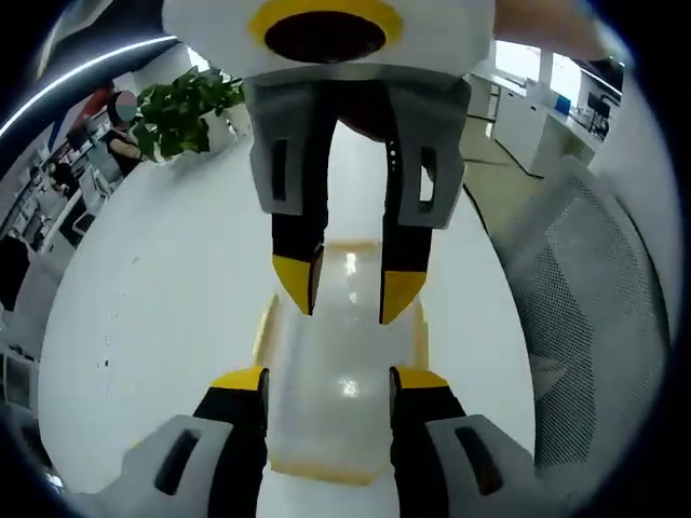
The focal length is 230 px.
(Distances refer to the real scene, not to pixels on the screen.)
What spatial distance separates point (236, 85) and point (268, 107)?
1.890 ft

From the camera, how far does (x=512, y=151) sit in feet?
5.805

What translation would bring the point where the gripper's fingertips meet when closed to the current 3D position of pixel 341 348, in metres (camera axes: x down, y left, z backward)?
(0.032, -0.004, -0.085)

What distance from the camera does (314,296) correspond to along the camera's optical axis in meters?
0.139

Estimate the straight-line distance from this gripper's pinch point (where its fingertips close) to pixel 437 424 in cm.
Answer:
7.8

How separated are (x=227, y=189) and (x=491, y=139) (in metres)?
2.870

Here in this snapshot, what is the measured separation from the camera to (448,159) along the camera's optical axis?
0.075m

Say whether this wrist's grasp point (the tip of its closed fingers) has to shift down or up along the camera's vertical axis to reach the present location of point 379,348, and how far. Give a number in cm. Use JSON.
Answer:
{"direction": "down", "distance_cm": 3.2}

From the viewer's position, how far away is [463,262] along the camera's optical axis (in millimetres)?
249

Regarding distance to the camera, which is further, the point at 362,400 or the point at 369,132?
the point at 362,400

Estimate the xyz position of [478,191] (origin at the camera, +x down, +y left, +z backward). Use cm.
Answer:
(-53.5, -105.7, -146.0)

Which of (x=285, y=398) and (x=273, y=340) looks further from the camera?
(x=273, y=340)

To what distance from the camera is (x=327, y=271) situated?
10.30 inches

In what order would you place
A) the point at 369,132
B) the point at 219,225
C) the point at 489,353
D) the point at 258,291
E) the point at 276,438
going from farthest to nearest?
the point at 219,225 > the point at 258,291 > the point at 489,353 > the point at 276,438 > the point at 369,132

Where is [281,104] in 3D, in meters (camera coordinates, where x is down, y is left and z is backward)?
(-0.063, 0.024, -0.074)

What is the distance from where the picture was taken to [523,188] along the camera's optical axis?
57.62 inches

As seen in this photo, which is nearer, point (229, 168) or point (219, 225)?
point (219, 225)

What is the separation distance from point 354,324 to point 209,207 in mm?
338

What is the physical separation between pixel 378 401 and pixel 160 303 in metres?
0.320

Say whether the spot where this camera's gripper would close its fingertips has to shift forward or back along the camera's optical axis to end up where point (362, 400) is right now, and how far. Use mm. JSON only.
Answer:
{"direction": "forward", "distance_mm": 53}

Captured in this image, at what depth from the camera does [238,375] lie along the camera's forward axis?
8.9cm

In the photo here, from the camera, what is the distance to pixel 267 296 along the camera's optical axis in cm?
25.1

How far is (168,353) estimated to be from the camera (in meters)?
0.214

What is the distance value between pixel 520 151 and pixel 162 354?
2865 mm

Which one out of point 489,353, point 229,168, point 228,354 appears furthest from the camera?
point 229,168

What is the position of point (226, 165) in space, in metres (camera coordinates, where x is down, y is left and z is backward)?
(-0.227, 0.271, -0.461)

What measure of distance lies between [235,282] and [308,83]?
0.823ft
